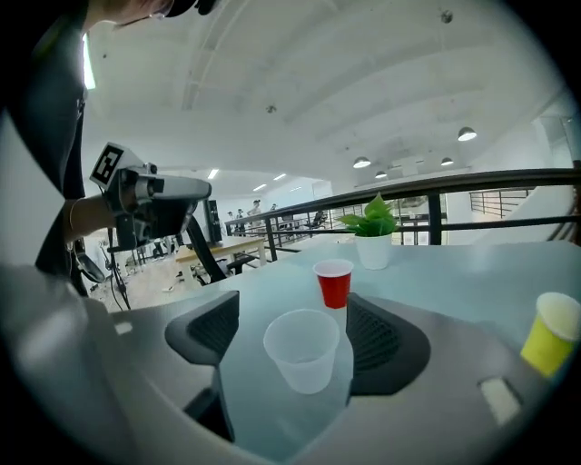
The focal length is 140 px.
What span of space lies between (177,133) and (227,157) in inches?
46.62

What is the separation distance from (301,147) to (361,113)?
2.139 m

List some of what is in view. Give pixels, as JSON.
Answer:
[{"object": "clear cup", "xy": [301, 351]}]

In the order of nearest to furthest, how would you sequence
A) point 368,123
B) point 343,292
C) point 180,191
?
point 180,191
point 343,292
point 368,123

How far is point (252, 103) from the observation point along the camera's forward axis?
243.1cm

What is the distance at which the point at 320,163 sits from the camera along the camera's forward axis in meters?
4.949

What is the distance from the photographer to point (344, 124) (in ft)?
11.739

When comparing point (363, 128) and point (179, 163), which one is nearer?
point (179, 163)

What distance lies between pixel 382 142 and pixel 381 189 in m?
5.346

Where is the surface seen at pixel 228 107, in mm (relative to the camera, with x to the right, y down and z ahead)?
(-1424, -2751, 2403)

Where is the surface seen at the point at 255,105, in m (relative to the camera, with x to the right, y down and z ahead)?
(-0.802, -2.799, 2.507)

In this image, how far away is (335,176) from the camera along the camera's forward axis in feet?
18.793

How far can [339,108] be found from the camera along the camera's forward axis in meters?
2.899

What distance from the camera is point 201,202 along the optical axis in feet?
3.604

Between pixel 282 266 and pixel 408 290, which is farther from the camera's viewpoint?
pixel 282 266

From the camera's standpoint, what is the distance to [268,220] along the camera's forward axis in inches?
59.51

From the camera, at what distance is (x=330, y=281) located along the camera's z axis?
0.220 metres

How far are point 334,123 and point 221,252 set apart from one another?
4.676m
